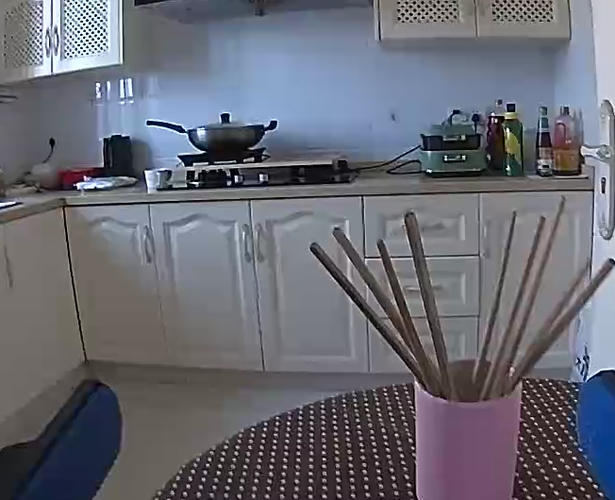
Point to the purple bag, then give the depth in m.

I'd need a view that shows the purple bag, and this one doesn't.

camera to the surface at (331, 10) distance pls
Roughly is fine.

2.4 metres

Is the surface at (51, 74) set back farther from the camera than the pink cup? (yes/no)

yes

